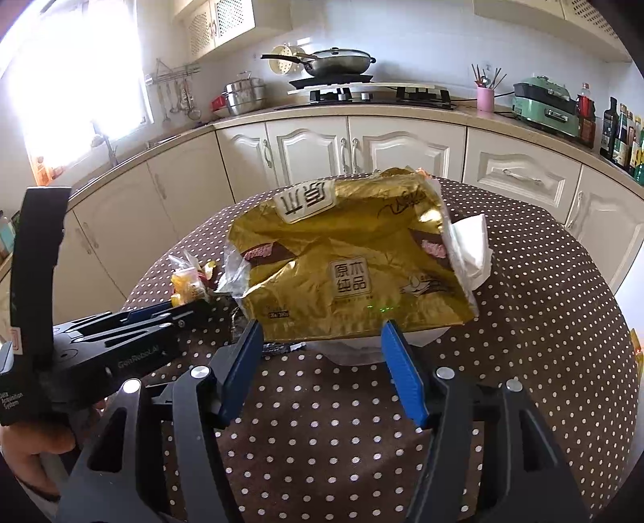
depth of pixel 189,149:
106.3 centimetres.
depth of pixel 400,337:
9.4 centimetres.
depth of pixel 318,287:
13.0 centimetres.
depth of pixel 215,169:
125.0 centimetres.
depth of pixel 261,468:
9.8 centimetres.
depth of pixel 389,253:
12.2 centimetres.
